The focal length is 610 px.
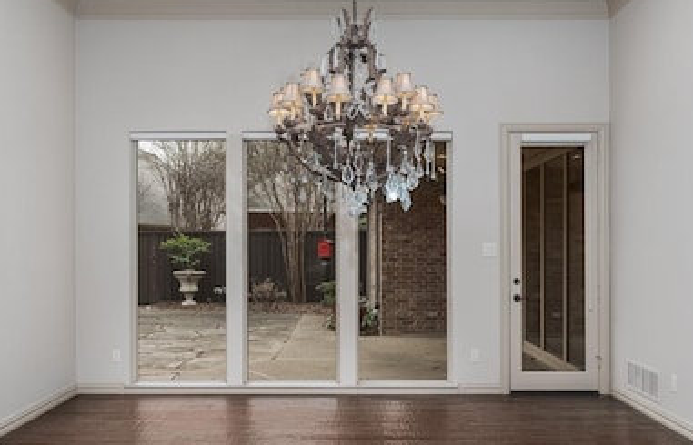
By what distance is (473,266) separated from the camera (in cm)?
536

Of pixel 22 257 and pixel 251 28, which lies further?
pixel 251 28

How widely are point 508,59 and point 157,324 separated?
4.20 meters

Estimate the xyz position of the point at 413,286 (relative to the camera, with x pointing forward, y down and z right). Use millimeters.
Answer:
(7058, 732, 758)

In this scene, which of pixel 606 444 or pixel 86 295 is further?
pixel 86 295

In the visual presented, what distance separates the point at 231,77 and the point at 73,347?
2.73 meters

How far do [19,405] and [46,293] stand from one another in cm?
87

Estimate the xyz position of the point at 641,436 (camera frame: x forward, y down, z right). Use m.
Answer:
(4.23, 1.45, 1.98)

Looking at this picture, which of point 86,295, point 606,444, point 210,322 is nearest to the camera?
point 606,444

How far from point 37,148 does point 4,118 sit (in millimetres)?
463

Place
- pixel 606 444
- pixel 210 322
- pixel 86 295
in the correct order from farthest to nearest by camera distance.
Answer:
pixel 210 322 → pixel 86 295 → pixel 606 444

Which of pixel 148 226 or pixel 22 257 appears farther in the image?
pixel 148 226

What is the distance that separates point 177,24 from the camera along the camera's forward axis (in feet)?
17.4

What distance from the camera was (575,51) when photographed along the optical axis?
545cm

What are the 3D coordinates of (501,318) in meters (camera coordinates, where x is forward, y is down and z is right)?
(5.33, 0.83, 1.32)

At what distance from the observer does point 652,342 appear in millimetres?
4745

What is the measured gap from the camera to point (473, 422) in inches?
178

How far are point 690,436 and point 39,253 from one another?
4796 mm

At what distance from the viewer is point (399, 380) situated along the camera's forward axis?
545cm

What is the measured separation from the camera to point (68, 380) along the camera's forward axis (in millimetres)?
5055

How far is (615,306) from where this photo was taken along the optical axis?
5.32 meters

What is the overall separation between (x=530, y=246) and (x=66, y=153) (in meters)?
4.10

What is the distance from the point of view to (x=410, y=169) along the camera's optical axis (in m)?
3.42
